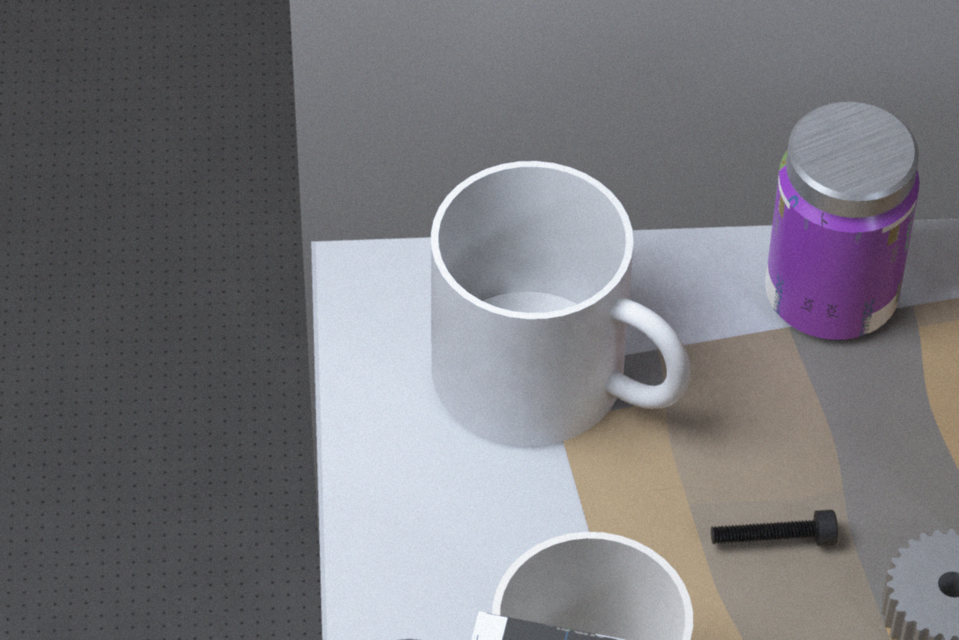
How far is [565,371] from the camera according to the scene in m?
1.375

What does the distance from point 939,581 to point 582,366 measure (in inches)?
6.83

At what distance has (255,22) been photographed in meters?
2.464

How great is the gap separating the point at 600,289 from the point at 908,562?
18.7 cm

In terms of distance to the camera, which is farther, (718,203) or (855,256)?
(718,203)

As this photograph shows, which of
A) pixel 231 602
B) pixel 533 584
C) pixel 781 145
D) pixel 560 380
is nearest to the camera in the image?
pixel 533 584

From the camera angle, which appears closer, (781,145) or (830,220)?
(830,220)

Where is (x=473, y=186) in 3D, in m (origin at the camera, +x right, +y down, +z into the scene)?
(-0.003, -0.057, 1.388)

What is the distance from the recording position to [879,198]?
4.499 feet

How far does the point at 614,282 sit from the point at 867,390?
14.7 cm

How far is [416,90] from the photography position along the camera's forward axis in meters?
1.833

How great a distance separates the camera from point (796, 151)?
1.384 meters

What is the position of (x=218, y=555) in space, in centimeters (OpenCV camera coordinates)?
(-17.4, 15.7, 217.2)

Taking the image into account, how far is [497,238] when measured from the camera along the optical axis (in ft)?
4.679

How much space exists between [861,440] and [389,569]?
21.5 centimetres

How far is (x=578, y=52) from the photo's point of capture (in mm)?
1815

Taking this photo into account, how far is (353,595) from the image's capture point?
1368 millimetres
